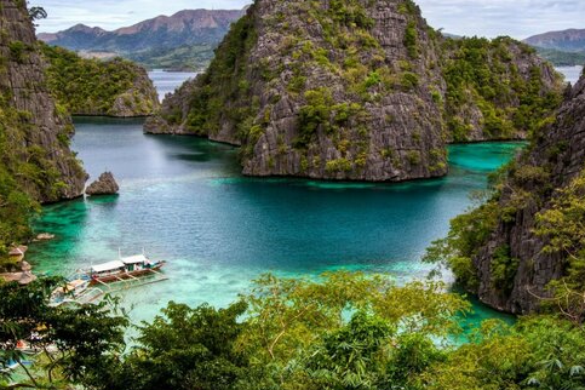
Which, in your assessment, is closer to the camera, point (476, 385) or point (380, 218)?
point (476, 385)

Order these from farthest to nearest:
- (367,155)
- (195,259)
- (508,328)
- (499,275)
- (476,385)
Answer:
(367,155) → (195,259) → (499,275) → (508,328) → (476,385)

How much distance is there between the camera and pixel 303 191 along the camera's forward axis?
71932mm

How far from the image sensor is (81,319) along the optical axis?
13.3 meters

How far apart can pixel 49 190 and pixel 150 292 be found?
30.1m

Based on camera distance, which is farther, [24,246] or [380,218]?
[380,218]

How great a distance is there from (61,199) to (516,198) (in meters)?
49.6

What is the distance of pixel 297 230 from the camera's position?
178 feet

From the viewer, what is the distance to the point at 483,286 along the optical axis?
121ft

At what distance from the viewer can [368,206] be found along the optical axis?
64145 millimetres

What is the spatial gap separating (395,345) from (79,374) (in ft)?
36.7

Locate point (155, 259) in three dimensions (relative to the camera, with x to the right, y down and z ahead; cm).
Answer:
(-1087, 514, 4567)

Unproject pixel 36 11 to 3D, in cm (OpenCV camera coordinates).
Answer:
(-3096, -2225, 6924)

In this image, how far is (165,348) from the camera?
15.0 m

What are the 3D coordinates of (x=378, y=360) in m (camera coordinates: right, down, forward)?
(2.81, 5.38, 18.65)

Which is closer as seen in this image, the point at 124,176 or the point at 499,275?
the point at 499,275

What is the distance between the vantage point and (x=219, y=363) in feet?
47.0

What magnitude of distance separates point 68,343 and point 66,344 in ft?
0.83

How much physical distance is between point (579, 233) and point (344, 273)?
11077 mm

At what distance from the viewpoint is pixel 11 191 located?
43.5 metres

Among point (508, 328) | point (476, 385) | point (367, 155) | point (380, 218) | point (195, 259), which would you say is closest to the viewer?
point (476, 385)

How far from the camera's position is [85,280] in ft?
135

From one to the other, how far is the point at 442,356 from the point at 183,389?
946 cm
